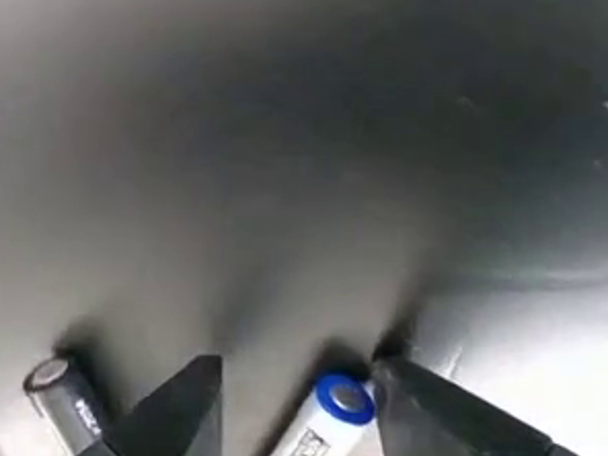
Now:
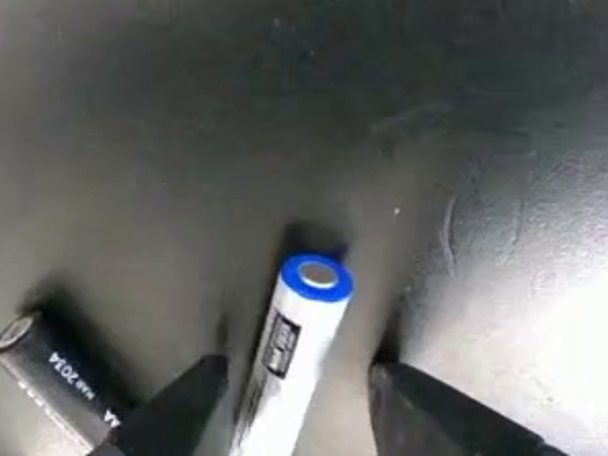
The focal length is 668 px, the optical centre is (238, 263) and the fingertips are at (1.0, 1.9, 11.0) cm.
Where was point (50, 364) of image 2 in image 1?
[75, 408]
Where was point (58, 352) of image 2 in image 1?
[85, 399]
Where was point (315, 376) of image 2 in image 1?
out of view
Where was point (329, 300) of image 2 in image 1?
[353, 424]
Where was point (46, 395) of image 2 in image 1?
[66, 432]
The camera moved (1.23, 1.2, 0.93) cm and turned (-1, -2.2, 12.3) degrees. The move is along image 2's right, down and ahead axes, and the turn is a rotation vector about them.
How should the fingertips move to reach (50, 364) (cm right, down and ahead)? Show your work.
In image 1: (75, 408)
Lens distortion: small
With the camera's turn undone = (75, 408) rotated by (1, 2.2, -12.3) degrees = (135, 423)
Disparity in x = 135 - 50 = 85 px
Pixels from centre = 135 - 238 = -103 px
Depth = (focal length * move right - pixels from centre * move ahead) / disparity = (668 * 1.23 - (-103) * 0.93) / 85 = (821.64 - (-95.79)) / 85 = 917.43 / 85 = 10.8 cm
Right of the camera = (x - centre x) * depth / focal length = (50 - 238) * 10.8 / 668 = -3.0 cm
Down from the camera = (y - centre y) * depth / focal length = (364 - 263) * 10.8 / 668 = 1.6 cm
From the fingertips = (right, down, depth) - fingertips = (-3.0, 1.6, 10.8) - (1.0, 1.9, 11.0) = (-4.0, -0.3, -0.2) cm
Is that point where the fingertips would close? maybe
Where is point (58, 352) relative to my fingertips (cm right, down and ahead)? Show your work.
In image 1: (85, 399)
Lens distortion: small
With the camera's turn undone = (85, 399) rotated by (1, 2.2, -12.3) degrees = (143, 412)
Disparity in x = 143 - 58 = 85 px
Pixels from centre = 143 - 238 = -95 px
Depth = (focal length * move right - pixels from centre * move ahead) / disparity = (668 * 1.23 - (-95) * 0.93) / 85 = (821.64 - (-88.35)) / 85 = 909.99 / 85 = 10.7 cm
Right of the camera = (x - centre x) * depth / focal length = (58 - 238) * 10.7 / 668 = -2.9 cm
Down from the camera = (y - centre y) * depth / focal length = (352 - 263) * 10.7 / 668 = 1.4 cm
From the fingertips = (right, down, depth) - fingertips = (-2.9, 1.4, 10.7) - (1.0, 1.9, 11.0) = (-3.9, -0.5, -0.3) cm
Is that point where the fingertips would close? maybe
